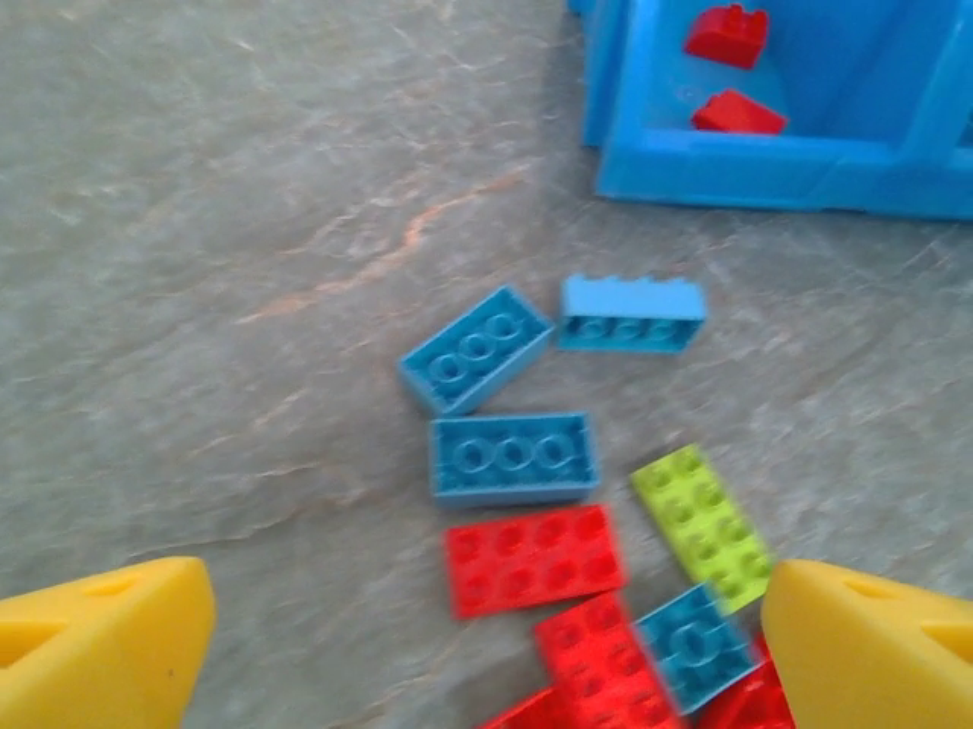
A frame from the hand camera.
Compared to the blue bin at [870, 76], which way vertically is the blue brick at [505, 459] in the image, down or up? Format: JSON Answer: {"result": "down"}
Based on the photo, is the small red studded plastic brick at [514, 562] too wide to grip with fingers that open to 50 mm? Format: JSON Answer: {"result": false}
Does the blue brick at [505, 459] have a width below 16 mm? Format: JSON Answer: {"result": false}
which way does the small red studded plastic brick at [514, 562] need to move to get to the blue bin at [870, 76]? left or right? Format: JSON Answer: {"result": "right"}
